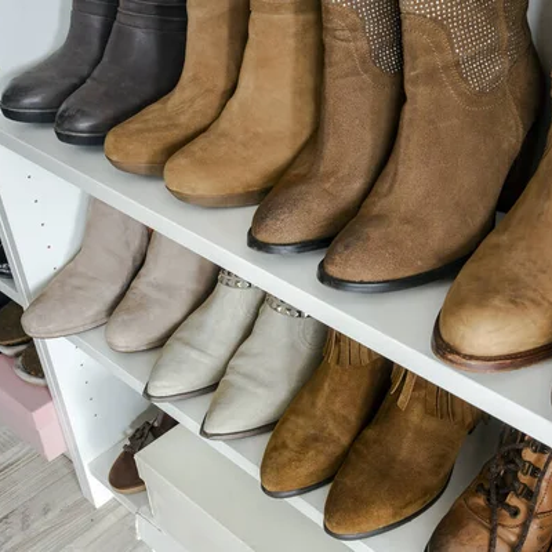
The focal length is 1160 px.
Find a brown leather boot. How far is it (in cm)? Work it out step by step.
Location: (399, 460)
Endpoints: (340, 538), (447, 392)
Apparent span = sqrt((447 - 340)^2 + (538 - 392)^2) = 181 px
Actual span ≈ 18.2 cm
Distance = focal length * actual span / apparent span = 1160 * 18.2 / 181 = 116.6 cm
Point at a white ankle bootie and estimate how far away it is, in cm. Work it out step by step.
Location: (265, 373)
Endpoints: (220, 438), (305, 315)
Apparent span = sqrt((305 - 220)^2 + (438 - 315)^2) = 150 px
Actual span ≈ 16.2 cm
Distance = focal length * actual span / apparent span = 1160 * 16.2 / 150 = 125.3 cm
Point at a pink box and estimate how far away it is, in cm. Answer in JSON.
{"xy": [22, 406], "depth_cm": 165.5}
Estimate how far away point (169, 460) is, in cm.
143.4
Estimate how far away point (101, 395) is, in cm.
161.7
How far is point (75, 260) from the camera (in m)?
1.446
